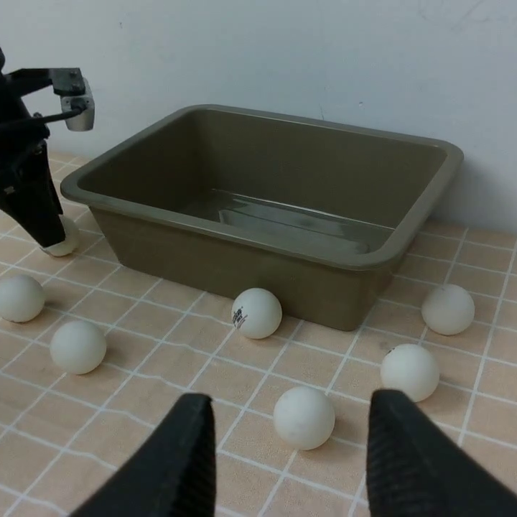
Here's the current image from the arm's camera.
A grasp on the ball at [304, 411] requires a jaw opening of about 39 millimetres.
